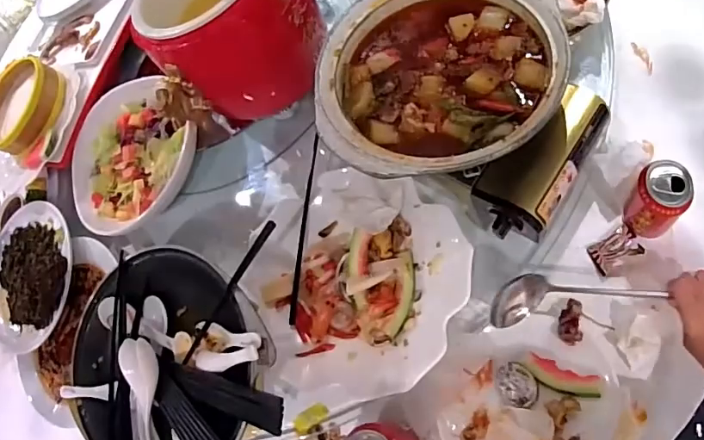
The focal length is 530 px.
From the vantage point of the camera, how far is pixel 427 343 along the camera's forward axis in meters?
0.557

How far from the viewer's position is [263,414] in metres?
0.458

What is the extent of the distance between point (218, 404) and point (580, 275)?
0.433 m

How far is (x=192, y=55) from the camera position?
61.7cm

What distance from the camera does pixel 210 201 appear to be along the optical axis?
2.621 ft

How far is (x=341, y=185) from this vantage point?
2.107 ft

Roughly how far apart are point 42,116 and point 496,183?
0.707 meters

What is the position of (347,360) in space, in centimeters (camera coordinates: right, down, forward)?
(-0.7, 15.9, 59.0)

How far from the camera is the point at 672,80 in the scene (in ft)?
2.040

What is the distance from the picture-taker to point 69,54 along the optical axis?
0.840 m

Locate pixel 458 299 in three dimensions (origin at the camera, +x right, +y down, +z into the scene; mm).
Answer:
(115, 84, 557)

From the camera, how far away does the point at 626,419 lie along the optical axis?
51.1 cm

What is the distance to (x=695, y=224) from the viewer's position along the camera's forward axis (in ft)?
1.821

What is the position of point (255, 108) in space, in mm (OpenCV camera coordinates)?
(-139, -161, 740)

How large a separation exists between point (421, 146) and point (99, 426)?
1.648ft
